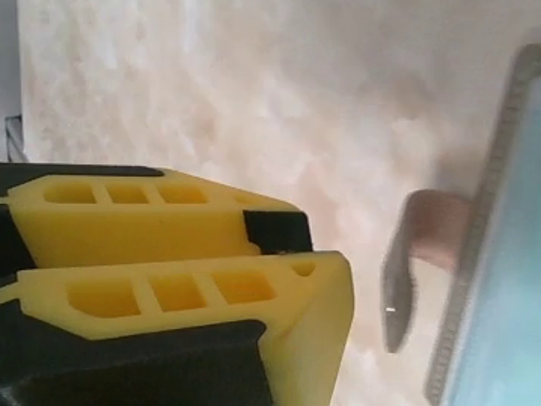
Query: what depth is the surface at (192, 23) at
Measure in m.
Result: 0.249
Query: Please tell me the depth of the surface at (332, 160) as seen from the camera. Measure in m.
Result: 0.192
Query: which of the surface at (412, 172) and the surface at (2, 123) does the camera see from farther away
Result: surface at (2, 123)
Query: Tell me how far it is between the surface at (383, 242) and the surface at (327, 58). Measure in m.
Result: 0.059
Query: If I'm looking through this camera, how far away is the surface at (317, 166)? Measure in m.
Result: 0.199
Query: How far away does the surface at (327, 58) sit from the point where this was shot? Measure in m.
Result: 0.184
